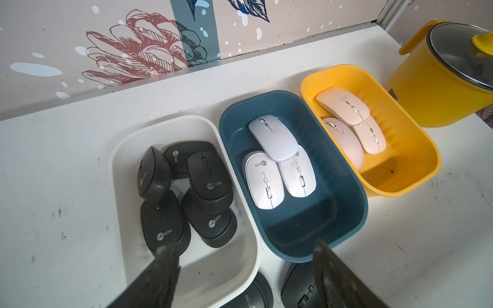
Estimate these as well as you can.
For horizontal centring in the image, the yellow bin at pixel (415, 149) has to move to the left.
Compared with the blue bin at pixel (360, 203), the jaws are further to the left in the image.
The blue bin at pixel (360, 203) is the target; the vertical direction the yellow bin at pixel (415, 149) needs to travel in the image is down.
